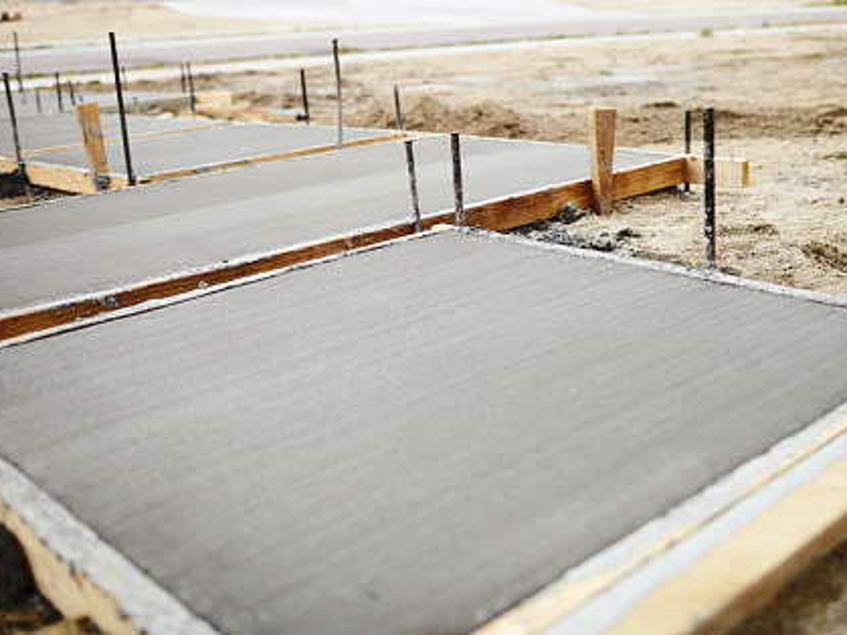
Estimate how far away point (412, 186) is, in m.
3.595
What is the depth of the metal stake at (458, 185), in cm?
342.6
